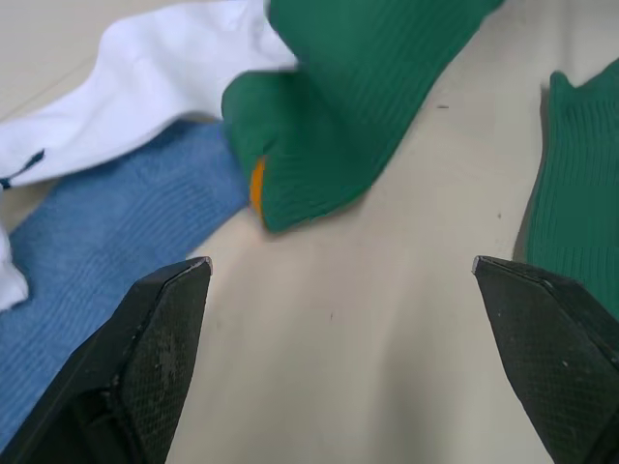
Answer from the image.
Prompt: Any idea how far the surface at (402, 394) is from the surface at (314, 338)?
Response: About 3.9 cm, straight-line.

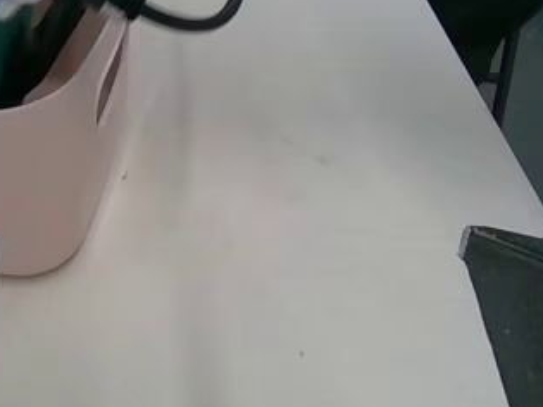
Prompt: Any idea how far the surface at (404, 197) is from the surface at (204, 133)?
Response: About 10.9 cm, straight-line.

